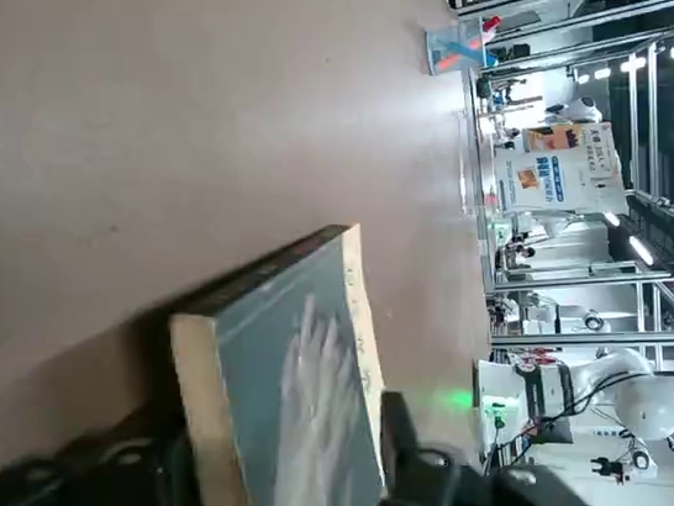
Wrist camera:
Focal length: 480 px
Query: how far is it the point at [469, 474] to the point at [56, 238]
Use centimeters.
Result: Looks like 11.6 cm.
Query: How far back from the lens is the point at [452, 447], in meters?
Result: I'd estimate 0.728 m.
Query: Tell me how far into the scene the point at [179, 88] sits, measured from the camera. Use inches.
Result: Approximately 7.0 in.
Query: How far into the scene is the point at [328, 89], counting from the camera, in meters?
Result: Around 0.340 m.
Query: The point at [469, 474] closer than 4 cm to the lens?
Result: No.
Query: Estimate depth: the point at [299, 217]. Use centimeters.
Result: It's about 27.2 cm away.
